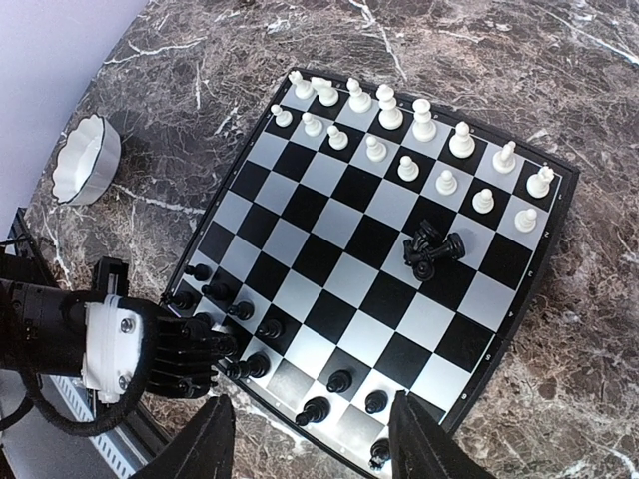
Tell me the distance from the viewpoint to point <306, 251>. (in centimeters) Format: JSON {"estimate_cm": 26.8}
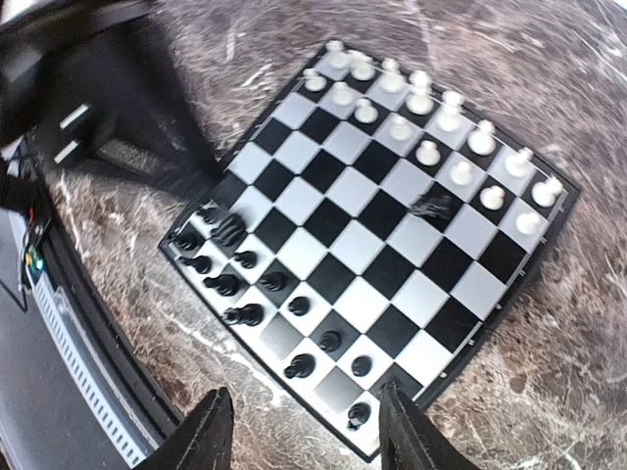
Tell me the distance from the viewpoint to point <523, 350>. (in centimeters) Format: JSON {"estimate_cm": 21.7}
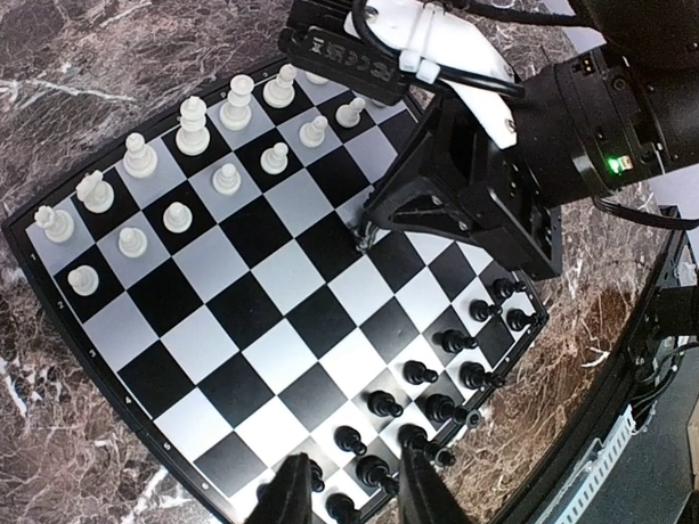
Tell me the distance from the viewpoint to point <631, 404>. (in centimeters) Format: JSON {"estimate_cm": 36.9}
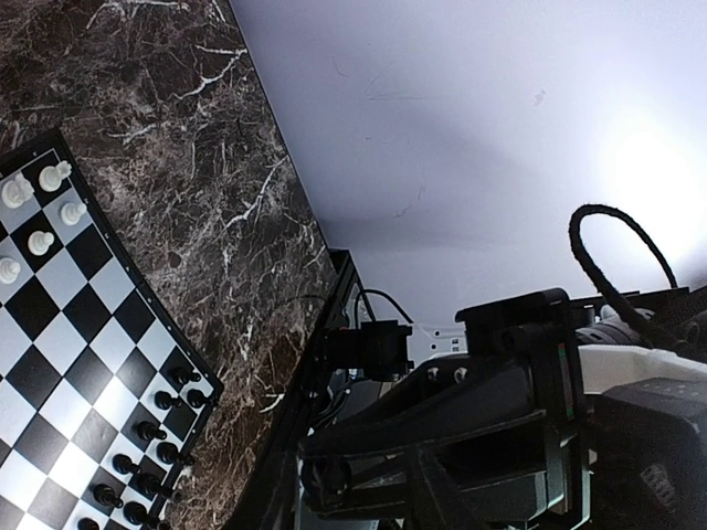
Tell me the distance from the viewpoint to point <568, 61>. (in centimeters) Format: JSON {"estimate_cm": 43.5}
